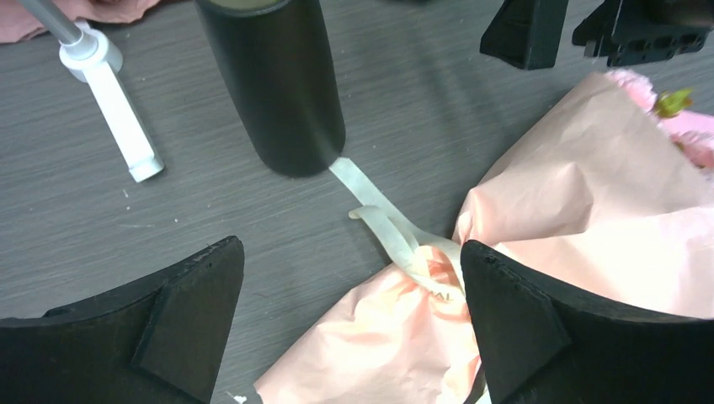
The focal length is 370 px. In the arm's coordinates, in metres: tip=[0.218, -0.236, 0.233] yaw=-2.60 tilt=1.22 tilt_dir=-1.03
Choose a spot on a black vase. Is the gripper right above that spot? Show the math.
Black vase: pixel (266, 34)
Where the gripper would land: (350, 296)
Error right in the picture ≈ -0.052 m
Error up in the picture ≈ 0.138 m
Picture right, in the arm's axes = (cos(yaw), sin(yaw)) = (cos(-2.60), sin(-2.60)) = (-0.857, -0.516)
Picture up, in the arm's axes = (-sin(yaw), cos(yaw)) = (0.516, -0.857)
Move = error right × picture right + error up × picture up = -0.052 × (-0.857, -0.516) + 0.138 × (0.516, -0.857) = (0.116, -0.091) m
Goal = tip + move = (0.218, -0.236) + (0.116, -0.091) = (0.334, -0.327) m
Distance to move = √(0.116² + (-0.091)²) = 0.147 m
Lined up (within 0.02 m)? 0.147 ≥ 0.02, so no
